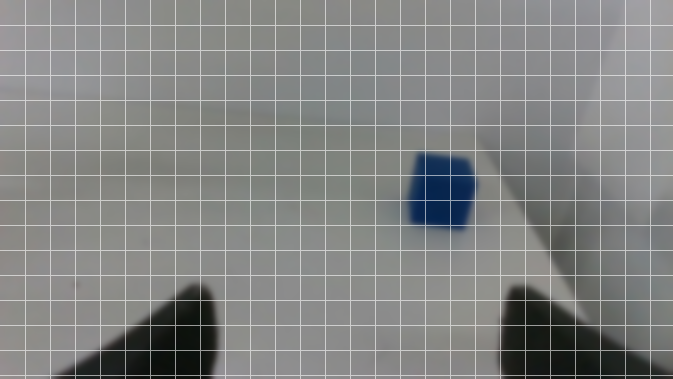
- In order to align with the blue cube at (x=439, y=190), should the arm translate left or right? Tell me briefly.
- With the gripper as reference, the blue cube at (x=439, y=190) sits to the right.
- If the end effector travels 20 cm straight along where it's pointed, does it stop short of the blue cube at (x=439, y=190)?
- Yes
